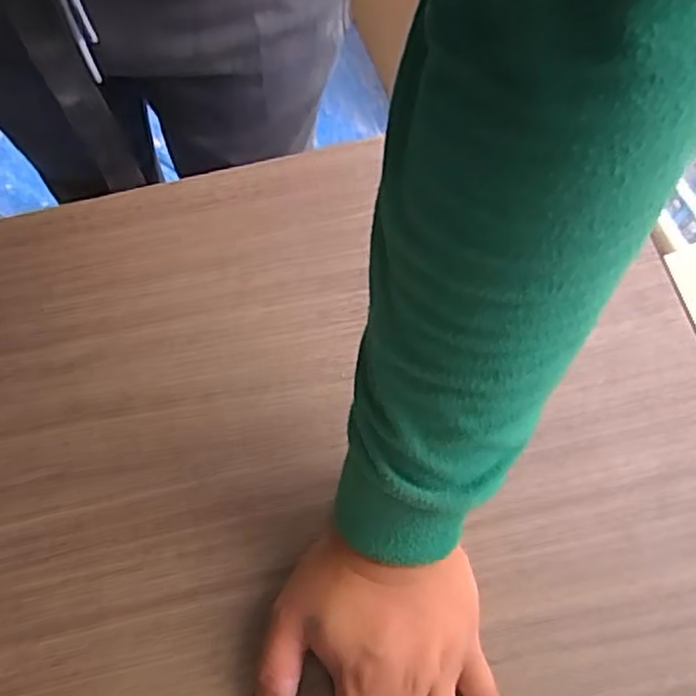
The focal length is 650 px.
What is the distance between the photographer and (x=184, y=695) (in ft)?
1.060

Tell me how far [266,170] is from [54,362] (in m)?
0.197

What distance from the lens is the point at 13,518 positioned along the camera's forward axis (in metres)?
0.361

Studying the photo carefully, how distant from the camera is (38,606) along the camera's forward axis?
33.7cm

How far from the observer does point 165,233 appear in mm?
450

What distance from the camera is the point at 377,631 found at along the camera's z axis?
304mm

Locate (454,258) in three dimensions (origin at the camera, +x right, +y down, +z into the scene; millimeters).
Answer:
(35, -28, 229)

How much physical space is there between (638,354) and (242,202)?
28.0 centimetres

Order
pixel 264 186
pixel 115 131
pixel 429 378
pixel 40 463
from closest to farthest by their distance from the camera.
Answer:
pixel 429 378 < pixel 40 463 < pixel 264 186 < pixel 115 131

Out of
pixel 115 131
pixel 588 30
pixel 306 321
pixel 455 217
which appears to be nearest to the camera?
pixel 588 30

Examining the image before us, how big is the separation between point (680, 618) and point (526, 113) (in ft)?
1.003

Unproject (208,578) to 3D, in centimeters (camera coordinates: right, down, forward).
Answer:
(-8.1, 13.3, 35.2)

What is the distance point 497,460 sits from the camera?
28.4cm

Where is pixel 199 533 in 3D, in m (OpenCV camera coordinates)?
(-0.088, 0.110, 0.364)

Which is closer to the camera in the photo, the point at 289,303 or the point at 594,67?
the point at 594,67

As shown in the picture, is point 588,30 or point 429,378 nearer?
point 588,30

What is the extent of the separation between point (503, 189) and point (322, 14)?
0.389m

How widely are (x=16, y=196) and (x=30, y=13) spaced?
87.3 centimetres

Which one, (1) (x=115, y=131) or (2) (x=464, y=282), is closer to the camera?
(2) (x=464, y=282)

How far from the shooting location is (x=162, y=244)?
0.445 metres

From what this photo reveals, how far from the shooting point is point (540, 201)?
206 mm

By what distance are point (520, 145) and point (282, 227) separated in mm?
277

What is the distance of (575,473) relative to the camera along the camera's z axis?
39.5 centimetres
